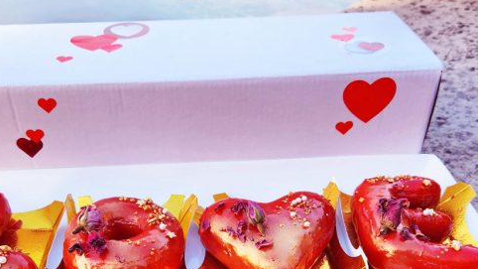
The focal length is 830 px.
Question: Work out how far the cardboard box lid at 177,52 is from the camera's viewpoint. A rough figure will do. Tell me briefly.
Answer: Estimated at 65cm.

Question: Say which is nearer to the lens: the glazed donut at 414,234 or the white gift box at 177,91. Tell me briefly.
Answer: The glazed donut, I think.

Question: Camera distance of the heart-shaped donut at 269,237? A rough figure will do. Tell me briefly.
Answer: About 52cm from the camera.

Question: If I'm looking through this camera, how far away is the surface at 267,58? A rough figure will do. Tell me briefly.
Answer: That's 63cm.

Question: Distance, the white gift box at 177,91 to the surface at 204,95? A rough figure will do. Tell me briefly.
Answer: About 2cm, straight-line.

Question: how far away is the surface at 124,72 from the camera in this shot
A rough figure will do. Tell me briefly.
Answer: Estimated at 62cm.

